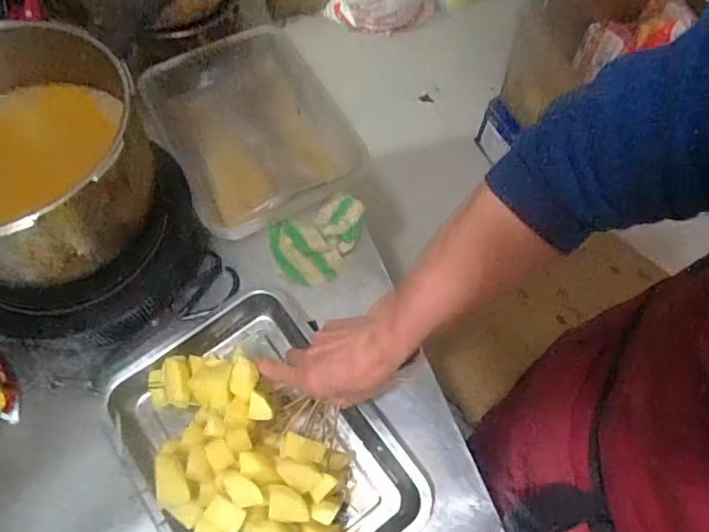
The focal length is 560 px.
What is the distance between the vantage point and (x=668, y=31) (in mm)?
1661

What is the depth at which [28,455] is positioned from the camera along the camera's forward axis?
2.368 feet

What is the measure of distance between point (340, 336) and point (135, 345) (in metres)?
0.341

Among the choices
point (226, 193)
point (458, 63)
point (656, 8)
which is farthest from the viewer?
point (458, 63)

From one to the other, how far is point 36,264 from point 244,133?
0.438m

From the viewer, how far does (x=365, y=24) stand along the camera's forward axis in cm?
228.6

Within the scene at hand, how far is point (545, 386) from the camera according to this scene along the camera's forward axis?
59.3 centimetres

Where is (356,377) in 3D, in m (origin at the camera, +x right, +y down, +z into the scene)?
(0.002, 0.112, 0.559)

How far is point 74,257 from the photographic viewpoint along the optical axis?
0.627 metres

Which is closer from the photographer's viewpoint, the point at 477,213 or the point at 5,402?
the point at 477,213

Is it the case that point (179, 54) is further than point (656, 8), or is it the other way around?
point (656, 8)

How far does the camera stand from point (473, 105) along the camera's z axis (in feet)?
7.589

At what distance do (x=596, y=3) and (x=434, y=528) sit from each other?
1.499m

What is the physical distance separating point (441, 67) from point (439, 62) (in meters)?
0.030

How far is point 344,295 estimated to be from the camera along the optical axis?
82.5cm

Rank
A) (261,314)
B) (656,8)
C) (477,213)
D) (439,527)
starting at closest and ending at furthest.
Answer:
(477,213) < (439,527) < (261,314) < (656,8)

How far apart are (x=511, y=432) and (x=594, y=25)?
1.417 m

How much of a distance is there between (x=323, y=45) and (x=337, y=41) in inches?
2.54

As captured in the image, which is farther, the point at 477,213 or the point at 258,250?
the point at 258,250

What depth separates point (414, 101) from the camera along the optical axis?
230.4 cm

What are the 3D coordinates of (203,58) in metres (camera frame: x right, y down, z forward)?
(-0.262, -0.360, 0.958)

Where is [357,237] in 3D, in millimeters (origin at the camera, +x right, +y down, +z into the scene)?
(5, -43, 847)

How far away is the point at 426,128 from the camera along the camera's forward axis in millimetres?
2393
